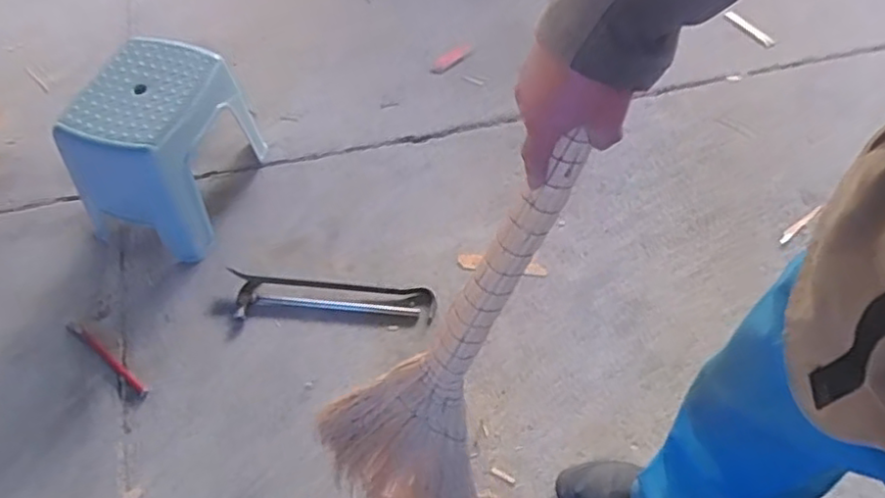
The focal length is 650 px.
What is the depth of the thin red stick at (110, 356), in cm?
122.8
